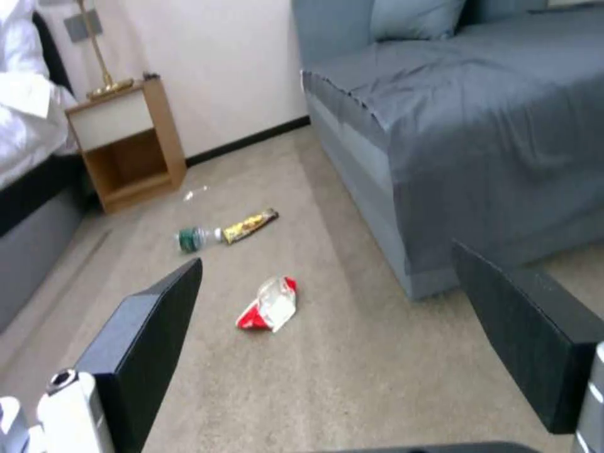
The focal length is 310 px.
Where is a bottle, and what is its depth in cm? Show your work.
Position in the image: (192, 240)
Endpoints: (178, 244), (221, 229)
Span in the image = sqrt((221 - 178)^2 + (244 - 229)^2) = 46 px
Actual span: about 15.4 cm
Depth = focal length * actual span / span in the image = 310 * 15.4 / 46 = 103.8 cm
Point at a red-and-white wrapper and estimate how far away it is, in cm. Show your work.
Position in the image: (271, 309)
Endpoints: (257, 297), (288, 319)
Span in the image = sqrt((288 - 257)^2 + (319 - 297)^2) = 38 px
Actual span: about 8.5 cm
Depth = focal length * actual span / span in the image = 310 * 8.5 / 38 = 69.3 cm
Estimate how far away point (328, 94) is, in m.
1.01
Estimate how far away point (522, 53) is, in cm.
68.0
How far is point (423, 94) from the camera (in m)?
0.61
